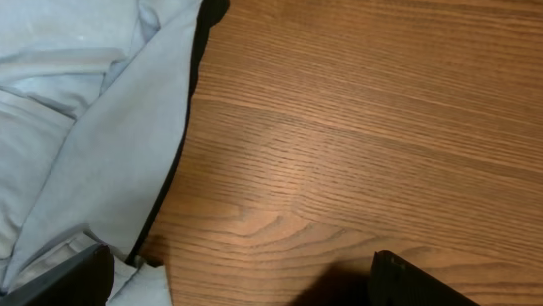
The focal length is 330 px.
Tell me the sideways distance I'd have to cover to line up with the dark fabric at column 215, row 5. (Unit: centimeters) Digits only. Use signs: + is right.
-2.5

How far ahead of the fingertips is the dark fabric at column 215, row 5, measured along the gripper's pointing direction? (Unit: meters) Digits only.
0.233

